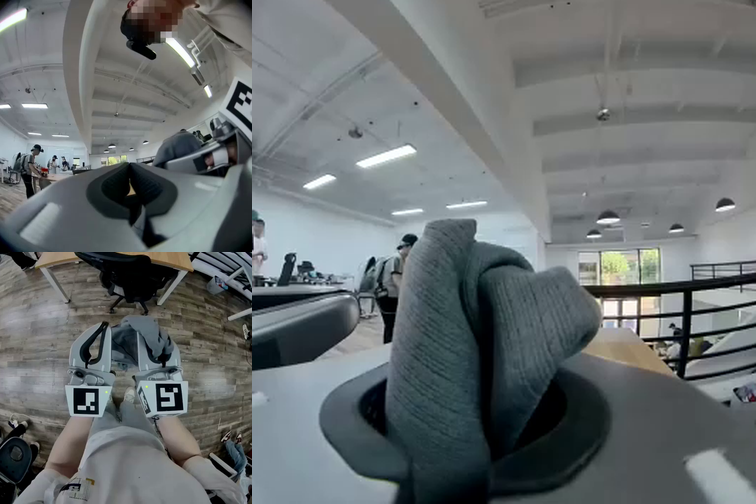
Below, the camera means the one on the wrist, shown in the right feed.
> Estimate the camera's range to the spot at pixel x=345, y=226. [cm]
535.4 cm
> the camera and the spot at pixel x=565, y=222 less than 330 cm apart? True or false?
False
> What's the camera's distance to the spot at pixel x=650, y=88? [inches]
96.6 in
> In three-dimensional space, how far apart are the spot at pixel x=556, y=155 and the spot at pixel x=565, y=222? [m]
3.014 m
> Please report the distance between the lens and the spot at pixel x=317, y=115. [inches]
89.6 in
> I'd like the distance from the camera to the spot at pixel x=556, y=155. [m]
4.608 m
